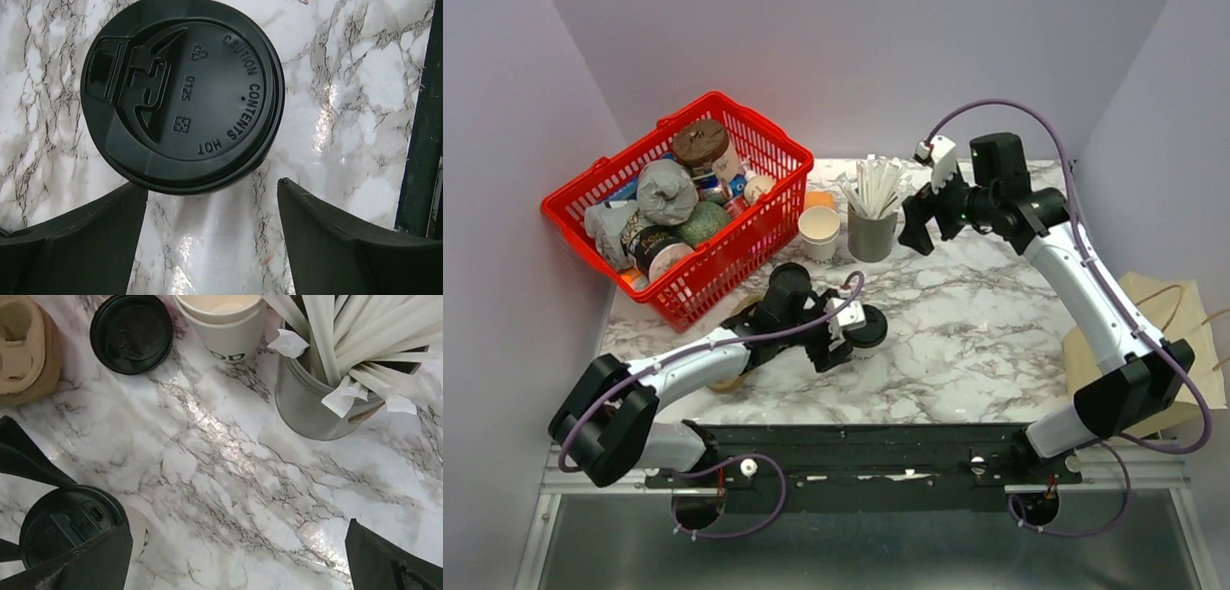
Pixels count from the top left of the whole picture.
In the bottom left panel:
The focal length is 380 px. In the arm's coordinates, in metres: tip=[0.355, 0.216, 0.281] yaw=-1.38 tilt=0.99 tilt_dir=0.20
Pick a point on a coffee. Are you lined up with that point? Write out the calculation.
Coffee: pixel (60, 525)
Going straight down, the gripper lands at: (254, 530)
Gap right in the image: about -0.149 m
Gap up in the image: about 0.006 m
Image right, in the arm's axes = (cos(yaw), sin(yaw)) = (cos(-1.38), sin(-1.38)) = (0.190, -0.982)
Image up, in the arm's axes = (-sin(yaw), cos(yaw)) = (0.982, 0.190)
Move = gap right * image right + gap up * image up = -0.149 * (0.190, -0.982) + 0.006 * (0.982, 0.190) = (-0.022, 0.147) m
Goal = tip + move = (0.355, 0.216) + (-0.022, 0.147) = (0.333, 0.363) m
Length of the move = sqrt((-0.022)^2 + 0.147^2) = 0.149 m
Lined up (within 0.02 m)? 0.149 >= 0.02, so no
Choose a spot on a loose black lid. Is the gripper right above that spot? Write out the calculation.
Loose black lid: pixel (131, 332)
Going straight down, the gripper lands at: (254, 530)
Gap right in the image: about -0.133 m
Gap up in the image: about 0.220 m
Image right, in the arm's axes = (cos(yaw), sin(yaw)) = (cos(-1.38), sin(-1.38)) = (0.190, -0.982)
Image up, in the arm's axes = (-sin(yaw), cos(yaw)) = (0.982, 0.190)
Move = gap right * image right + gap up * image up = -0.133 * (0.190, -0.982) + 0.220 * (0.982, 0.190) = (0.191, 0.172) m
Goal = tip + move = (0.355, 0.216) + (0.191, 0.172) = (0.546, 0.388) m
Length of the move = sqrt(0.191^2 + 0.172^2) = 0.257 m
Lined up (within 0.02 m)? 0.257 >= 0.02, so no
